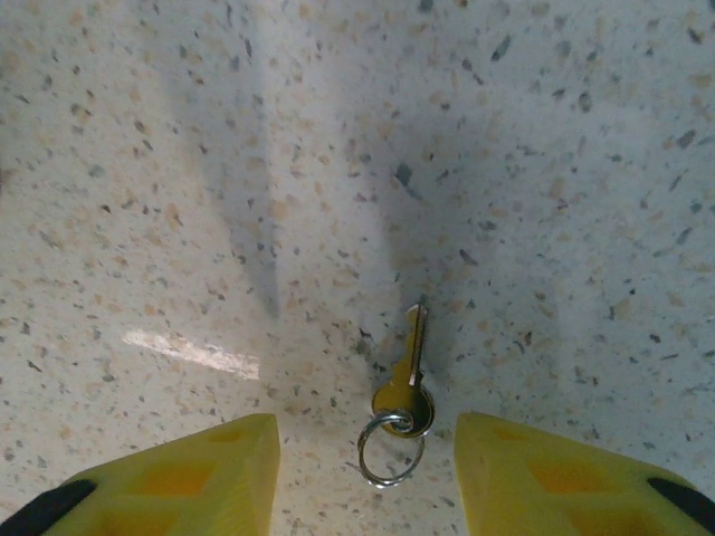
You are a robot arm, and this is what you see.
[INFO] the point at x=463, y=141 distance from viewpoint (inches): 3.3
[INFO] depth reading for the point at x=297, y=78 (inches): 3.4
[INFO] dist the point at x=77, y=351 to the point at x=366, y=89 (inches): 3.7
[INFO] the point at x=650, y=121 distance from viewpoint (inches): 3.1
[INFO] Euclidean distance the point at x=650, y=121 to the point at x=463, y=141 (inches): 1.3
[INFO] foreground pick, the point at x=366, y=89 vs the point at x=77, y=351: point at x=366, y=89
[INFO] the point at x=105, y=161 depth (inches): 3.8
